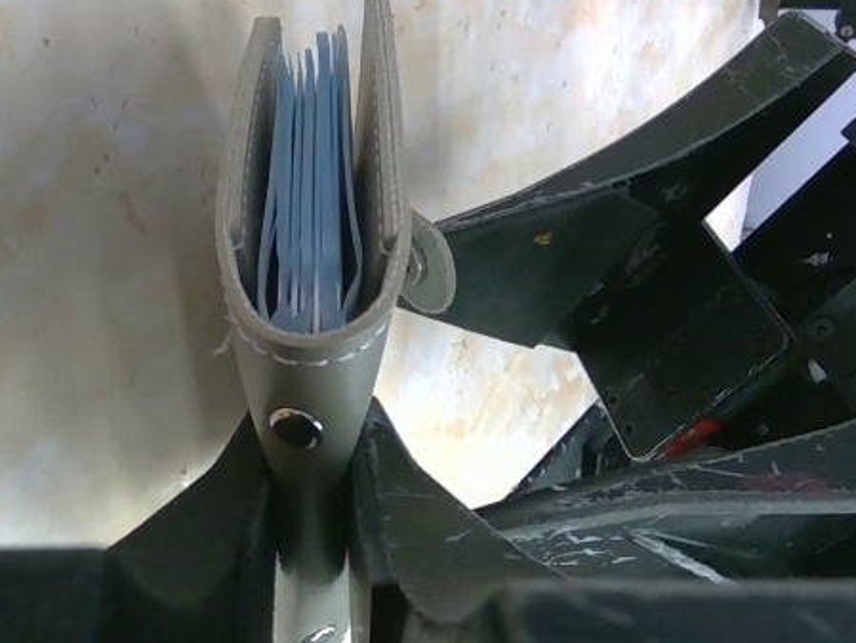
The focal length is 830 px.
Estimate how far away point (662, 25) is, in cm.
38.2
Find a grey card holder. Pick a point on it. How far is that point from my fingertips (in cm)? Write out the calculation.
Where the fingertips would meet: at (318, 416), depth: about 14.9 cm
Grey card holder: at (313, 218), depth: about 10.7 cm
Ahead = object depth - fingertip depth = 10.7 - 14.9 = -4.2 cm
Right of the fingertips: about -0.1 cm
Down from the fingertips: about -3.1 cm
Straight-line distance = sqrt(ahead^2 + right^2 + down^2) = sqrt((-4.2)^2 + (-0.1)^2 + (-3.1)^2) = 5.2 cm
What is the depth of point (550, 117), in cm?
30.2
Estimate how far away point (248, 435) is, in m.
0.12
